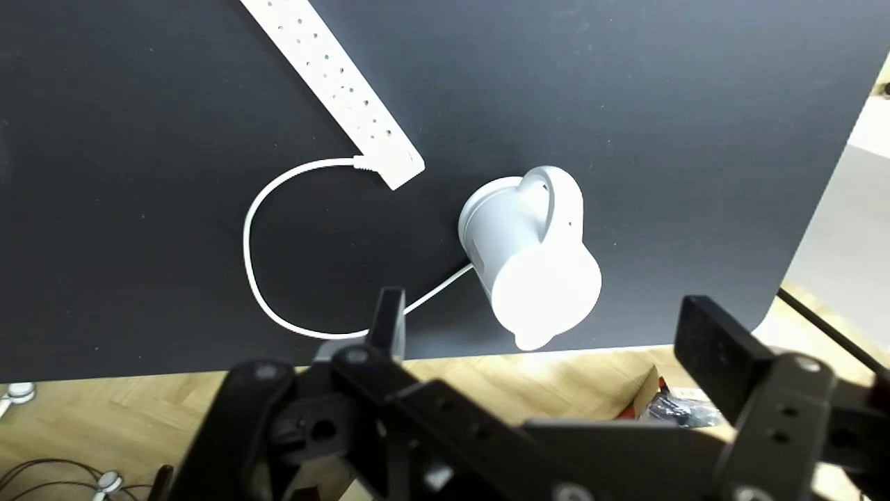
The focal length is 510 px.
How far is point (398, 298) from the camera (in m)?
0.146
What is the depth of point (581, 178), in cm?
68.8
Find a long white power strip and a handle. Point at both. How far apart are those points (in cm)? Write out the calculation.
Long white power strip: pixel (288, 19), depth ≈ 52.7 cm
Handle: pixel (564, 225), depth ≈ 51.4 cm
Difference across the image ≈ 35.2 cm
Depth difference = 52.7 - 51.4 = 1.3 cm
Straight-line distance = √(difference across the image² + depth difference²) = √(35.2² + 1.3²) = 35.2 cm
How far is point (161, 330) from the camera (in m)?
0.706
